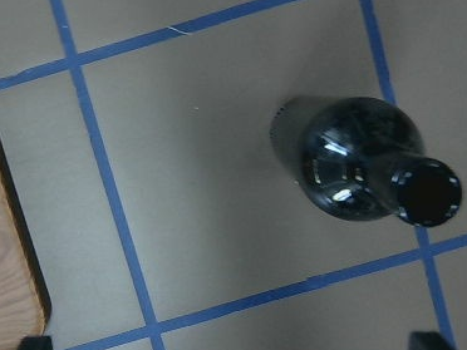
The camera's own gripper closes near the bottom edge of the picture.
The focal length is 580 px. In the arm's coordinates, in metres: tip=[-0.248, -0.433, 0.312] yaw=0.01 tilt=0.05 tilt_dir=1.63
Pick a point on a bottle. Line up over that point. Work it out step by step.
Bottle: at (352, 151)
Spot straight below the gripper: (201, 182)
Gap right in the picture ≈ 0.076 m
Gap up in the picture ≈ 0.040 m
Picture right, in the arm's axes = (cos(yaw), sin(yaw)) = (cos(0.01), sin(0.01)) = (1.000, 0.010)
Picture up, in the arm's axes = (-sin(yaw), cos(yaw)) = (-0.010, 1.000)
Move = gap right · picture right + gap up · picture up = 0.076 · (1.000, 0.010) + 0.040 · (-0.010, 1.000) = (0.076, 0.041) m
Target = tip + move = (-0.248, -0.433) + (0.076, 0.041) = (-0.172, -0.392) m
Distance to move = √(0.076² + 0.041²) = 0.086 m
Lined up before moving (within 0.02 m)? 0.086 ≥ 0.02, so no
